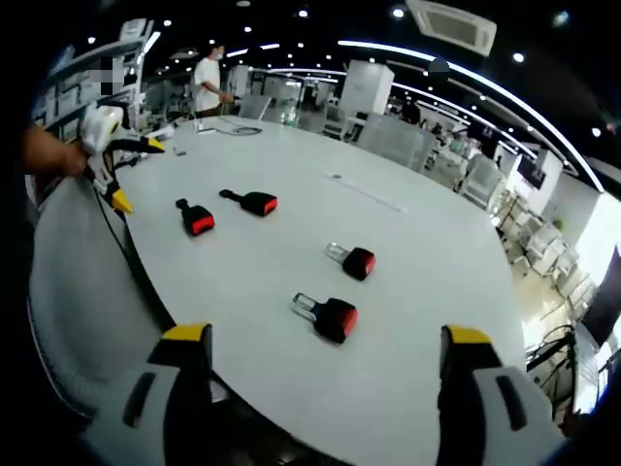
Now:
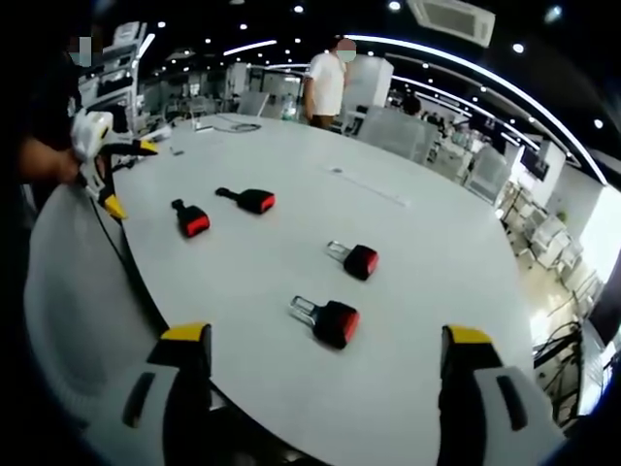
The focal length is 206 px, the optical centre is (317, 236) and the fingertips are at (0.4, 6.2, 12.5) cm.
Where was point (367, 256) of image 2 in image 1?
[365, 258]
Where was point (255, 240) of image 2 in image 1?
[258, 241]
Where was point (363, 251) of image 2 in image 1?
[361, 253]
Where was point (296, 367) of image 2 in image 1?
[298, 361]
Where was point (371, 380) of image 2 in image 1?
[369, 374]
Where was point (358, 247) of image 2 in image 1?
[356, 249]
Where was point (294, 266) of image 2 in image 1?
[295, 266]
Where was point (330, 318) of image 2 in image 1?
[330, 315]
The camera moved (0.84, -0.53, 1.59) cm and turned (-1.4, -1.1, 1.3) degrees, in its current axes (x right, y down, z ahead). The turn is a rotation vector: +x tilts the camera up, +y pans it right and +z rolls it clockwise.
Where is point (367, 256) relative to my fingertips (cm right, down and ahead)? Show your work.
In image 1: (365, 258)
Lens distortion: small
Without the rotation = (365, 258) rotated by (1.4, 1.1, -1.3) degrees = (370, 252)
Disparity in y = 252 − 256 = -4 px, too small to triangulate
Estimated depth ≈ 31.5 cm
Right of the camera ≈ 7.9 cm
Down from the camera ≈ 3.1 cm
Offset = (right, down, depth) − fingertips = (7.9, 3.1, 31.5) − (0.4, 6.2, 12.5) = (7.5, -3.1, 19.0) cm
Between the fingers? no
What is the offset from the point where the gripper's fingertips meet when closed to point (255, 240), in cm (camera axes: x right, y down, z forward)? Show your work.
In image 1: (258, 241)
Lens distortion: small
Without the rotation = (258, 241) rotated by (1.4, 1.1, -1.3) degrees = (262, 237)
Disparity in x = 262 − 255 = 7 px, too small to triangulate
Estimated depth ≈ 34.4 cm
Right of the camera ≈ -10.6 cm
Down from the camera ≈ 0.6 cm
Offset = (right, down, depth) − fingertips = (-10.6, 0.6, 34.4) − (0.4, 6.2, 12.5) = (-11.0, -5.6, 21.9) cm
Between the fingers? no
